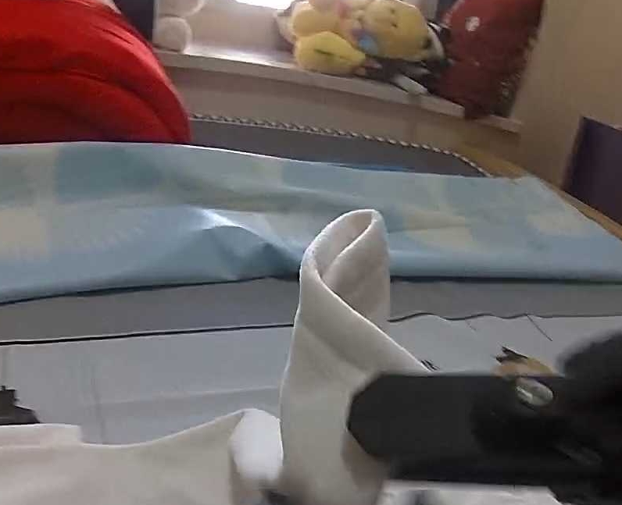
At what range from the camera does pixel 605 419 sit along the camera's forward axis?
0.076 metres

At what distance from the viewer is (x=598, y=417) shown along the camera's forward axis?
0.077 metres

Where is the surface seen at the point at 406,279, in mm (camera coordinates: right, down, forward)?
(109, 29, 663)

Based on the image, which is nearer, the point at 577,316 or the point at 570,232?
the point at 577,316

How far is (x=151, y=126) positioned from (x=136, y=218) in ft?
0.510

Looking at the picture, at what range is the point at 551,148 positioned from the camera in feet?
4.981

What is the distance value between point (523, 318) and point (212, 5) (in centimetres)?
171.3

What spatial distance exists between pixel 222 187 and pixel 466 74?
98.0cm

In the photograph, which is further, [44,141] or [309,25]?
[309,25]

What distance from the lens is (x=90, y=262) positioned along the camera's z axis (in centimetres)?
51.2

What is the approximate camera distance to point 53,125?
61.9 cm

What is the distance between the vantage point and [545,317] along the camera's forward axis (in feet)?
2.146

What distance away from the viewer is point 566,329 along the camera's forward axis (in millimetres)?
636

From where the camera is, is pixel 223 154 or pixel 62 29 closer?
pixel 62 29

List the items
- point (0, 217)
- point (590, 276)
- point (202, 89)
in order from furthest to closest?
point (202, 89) > point (590, 276) > point (0, 217)

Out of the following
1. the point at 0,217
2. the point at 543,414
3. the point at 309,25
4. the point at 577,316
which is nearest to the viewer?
the point at 543,414

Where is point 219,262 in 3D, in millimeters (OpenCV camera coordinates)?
(-88, 9, 564)

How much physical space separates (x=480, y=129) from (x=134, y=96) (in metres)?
1.058

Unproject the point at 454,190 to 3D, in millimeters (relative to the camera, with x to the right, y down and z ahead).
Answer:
(235, -107, 948)

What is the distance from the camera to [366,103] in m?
1.349

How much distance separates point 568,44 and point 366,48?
0.565 meters

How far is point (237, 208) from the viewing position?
0.696 metres

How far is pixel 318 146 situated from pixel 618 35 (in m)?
0.958
